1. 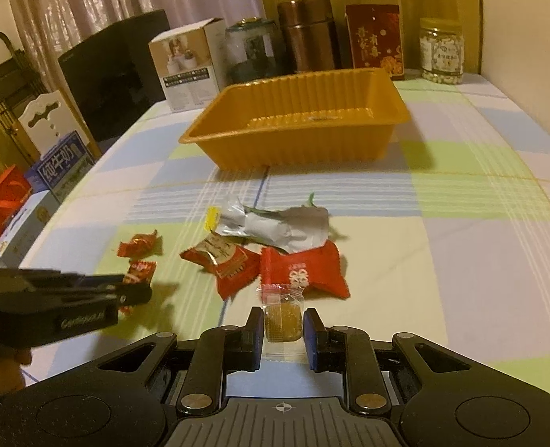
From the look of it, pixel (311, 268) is 21.3 centimetres from the camera.
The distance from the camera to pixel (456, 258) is 21.4 centimetres.
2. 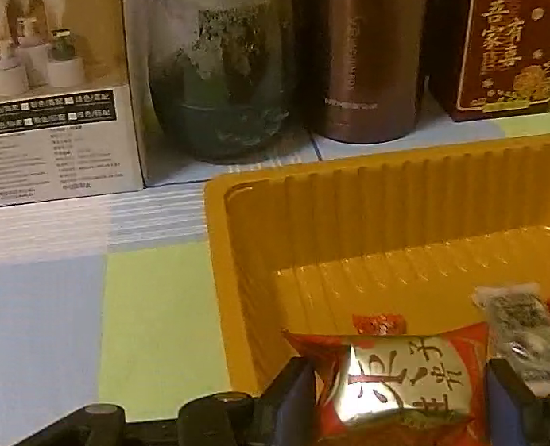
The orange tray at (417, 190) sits 37.8 centimetres from the camera.
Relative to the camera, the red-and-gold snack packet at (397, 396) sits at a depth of 13.1 centimetres.
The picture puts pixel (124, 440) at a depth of 9.5 centimetres.
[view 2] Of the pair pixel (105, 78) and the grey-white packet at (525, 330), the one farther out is pixel (105, 78).
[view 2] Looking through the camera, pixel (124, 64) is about 39.2 centimetres away.
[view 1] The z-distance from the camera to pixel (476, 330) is 16.6 centimetres.
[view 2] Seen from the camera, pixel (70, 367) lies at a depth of 33.3 centimetres.
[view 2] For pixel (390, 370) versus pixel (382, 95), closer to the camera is pixel (390, 370).
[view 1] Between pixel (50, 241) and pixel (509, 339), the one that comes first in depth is pixel (509, 339).
